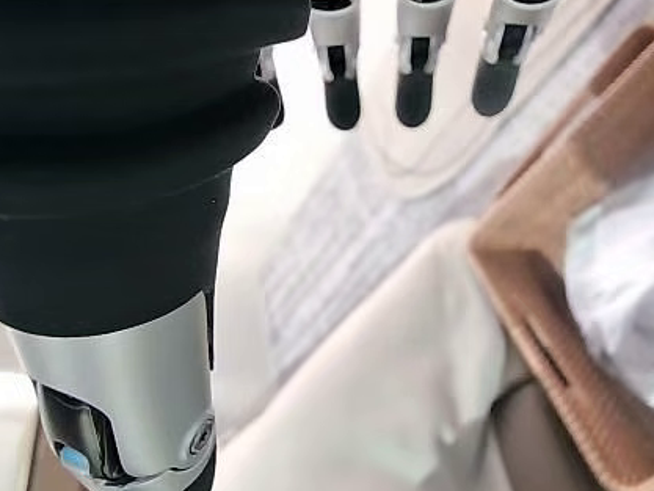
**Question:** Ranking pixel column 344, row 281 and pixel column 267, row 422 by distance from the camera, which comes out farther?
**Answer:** pixel column 344, row 281

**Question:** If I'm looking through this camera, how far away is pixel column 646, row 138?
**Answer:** 437mm

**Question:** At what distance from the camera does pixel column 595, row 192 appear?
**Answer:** 467mm

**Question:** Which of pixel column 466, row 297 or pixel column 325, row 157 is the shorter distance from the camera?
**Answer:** pixel column 466, row 297

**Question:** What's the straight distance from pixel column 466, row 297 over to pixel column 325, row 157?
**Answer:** 832mm

